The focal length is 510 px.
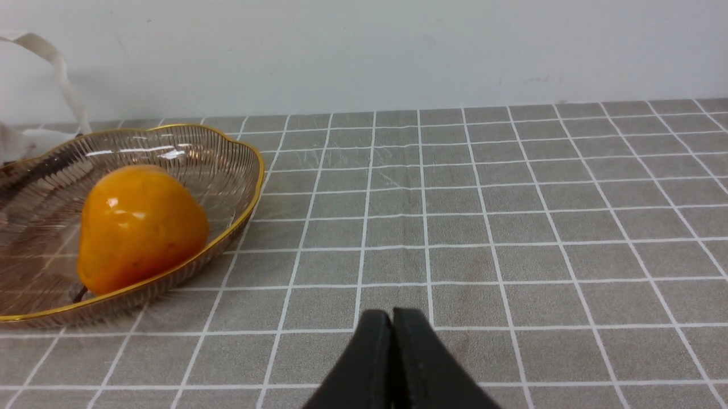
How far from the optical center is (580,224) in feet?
1.317

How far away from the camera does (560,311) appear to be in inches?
13.02

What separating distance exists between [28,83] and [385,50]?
42.1cm

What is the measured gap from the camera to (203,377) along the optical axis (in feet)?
1.018

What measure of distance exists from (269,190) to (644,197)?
1.060 feet

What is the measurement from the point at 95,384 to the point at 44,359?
0.160 feet

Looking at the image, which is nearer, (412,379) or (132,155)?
(412,379)

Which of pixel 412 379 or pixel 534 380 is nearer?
pixel 412 379

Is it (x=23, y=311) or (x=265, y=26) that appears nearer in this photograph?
(x=23, y=311)

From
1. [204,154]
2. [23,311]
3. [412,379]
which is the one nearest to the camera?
[412,379]

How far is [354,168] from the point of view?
1.639 feet

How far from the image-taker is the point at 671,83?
1.811 feet

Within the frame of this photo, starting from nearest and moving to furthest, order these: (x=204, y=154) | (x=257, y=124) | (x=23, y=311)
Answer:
(x=23, y=311) < (x=204, y=154) < (x=257, y=124)

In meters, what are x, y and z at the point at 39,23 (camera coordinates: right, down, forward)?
(-0.357, -0.203, 0.550)

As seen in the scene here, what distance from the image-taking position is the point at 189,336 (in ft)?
1.111

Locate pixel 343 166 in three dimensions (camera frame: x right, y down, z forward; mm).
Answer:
(-31, -46, 503)

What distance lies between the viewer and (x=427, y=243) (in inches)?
15.61

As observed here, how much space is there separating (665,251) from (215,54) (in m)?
0.471

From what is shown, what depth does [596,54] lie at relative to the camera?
0.537 m

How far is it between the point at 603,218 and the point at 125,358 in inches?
14.02

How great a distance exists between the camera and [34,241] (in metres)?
0.432

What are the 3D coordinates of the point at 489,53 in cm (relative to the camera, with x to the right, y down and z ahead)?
(12.0, -16.9, 54.3)

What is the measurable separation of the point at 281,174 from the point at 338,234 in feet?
0.391
